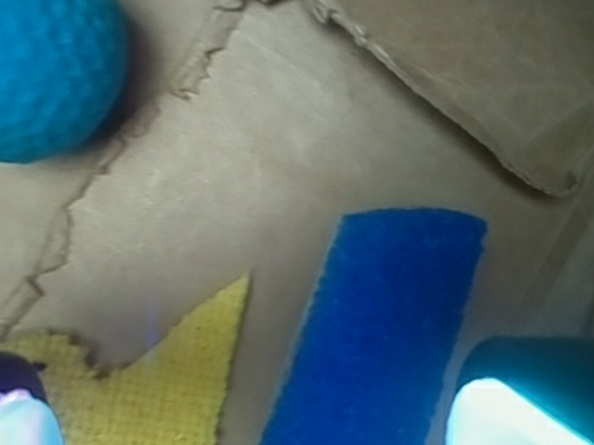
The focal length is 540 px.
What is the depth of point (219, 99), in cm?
11.4
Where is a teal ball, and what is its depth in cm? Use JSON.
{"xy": [2, 44], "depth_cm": 7.9}
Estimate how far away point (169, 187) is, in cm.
11.4
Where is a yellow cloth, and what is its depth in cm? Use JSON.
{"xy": [148, 439], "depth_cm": 10.5}
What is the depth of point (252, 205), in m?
0.113
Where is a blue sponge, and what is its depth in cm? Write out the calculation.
Pixel: (361, 382)
Opposite edges: (291, 366), (432, 418)
Span in the image = √((432 - 291)² + (418 - 366)²) = 150 px
Real span ≈ 2.7 cm
Distance from the camera = focal length · real span / span in the image = 540 · 2.7 / 150 = 9.7 cm
